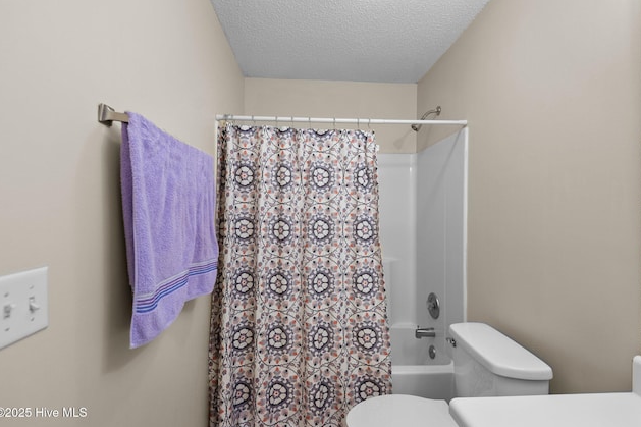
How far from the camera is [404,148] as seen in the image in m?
2.69

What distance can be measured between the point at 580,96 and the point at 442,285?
140 cm

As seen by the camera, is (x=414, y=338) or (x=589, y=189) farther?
(x=414, y=338)

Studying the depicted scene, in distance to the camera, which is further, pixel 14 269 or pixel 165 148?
pixel 165 148

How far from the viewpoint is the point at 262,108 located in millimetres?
2550

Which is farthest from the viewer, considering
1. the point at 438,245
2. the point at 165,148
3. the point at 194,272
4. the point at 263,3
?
the point at 438,245

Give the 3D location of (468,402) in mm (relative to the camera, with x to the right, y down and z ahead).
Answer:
(358, 457, 793)

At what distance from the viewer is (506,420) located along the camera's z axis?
2.39 feet

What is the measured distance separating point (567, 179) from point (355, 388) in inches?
55.3

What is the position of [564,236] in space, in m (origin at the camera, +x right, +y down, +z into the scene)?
(0.85, 0.08, 1.14)

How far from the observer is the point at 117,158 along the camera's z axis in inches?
32.8

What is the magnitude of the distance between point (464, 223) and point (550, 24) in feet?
3.25

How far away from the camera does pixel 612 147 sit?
38.0 inches

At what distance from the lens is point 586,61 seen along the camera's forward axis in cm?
106

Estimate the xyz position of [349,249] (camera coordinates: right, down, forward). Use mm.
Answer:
(154, 193, 1771)

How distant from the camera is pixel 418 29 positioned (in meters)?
1.86

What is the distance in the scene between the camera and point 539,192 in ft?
4.16

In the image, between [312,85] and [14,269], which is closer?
[14,269]

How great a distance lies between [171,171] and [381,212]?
77.6 inches

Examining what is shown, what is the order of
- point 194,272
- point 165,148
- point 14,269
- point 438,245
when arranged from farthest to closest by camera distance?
point 438,245 → point 194,272 → point 165,148 → point 14,269

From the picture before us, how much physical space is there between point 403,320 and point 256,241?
154 cm

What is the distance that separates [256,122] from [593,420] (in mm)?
2312

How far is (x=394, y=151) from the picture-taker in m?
2.68
